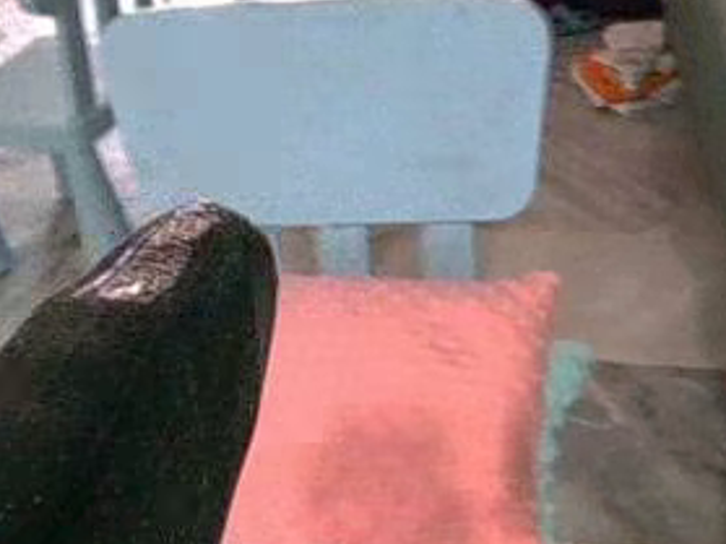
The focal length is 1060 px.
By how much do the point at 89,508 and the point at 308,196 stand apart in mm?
843

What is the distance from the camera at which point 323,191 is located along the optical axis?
904 millimetres

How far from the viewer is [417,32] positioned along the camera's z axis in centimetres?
83.9

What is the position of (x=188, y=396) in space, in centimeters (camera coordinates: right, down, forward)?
(-1.2, 0.9, 8.0)

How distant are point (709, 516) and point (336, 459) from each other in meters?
0.617

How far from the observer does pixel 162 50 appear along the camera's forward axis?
34.89 inches

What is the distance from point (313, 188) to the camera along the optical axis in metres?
0.905

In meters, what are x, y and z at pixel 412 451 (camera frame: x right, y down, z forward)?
(0.035, 0.119, 0.718)

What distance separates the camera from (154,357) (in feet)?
0.252

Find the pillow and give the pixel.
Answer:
(389, 428)

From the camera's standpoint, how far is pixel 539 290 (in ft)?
2.635

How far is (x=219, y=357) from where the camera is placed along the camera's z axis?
87 millimetres

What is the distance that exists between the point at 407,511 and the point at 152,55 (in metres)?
0.429

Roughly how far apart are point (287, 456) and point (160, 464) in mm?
669

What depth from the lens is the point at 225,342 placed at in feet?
0.291
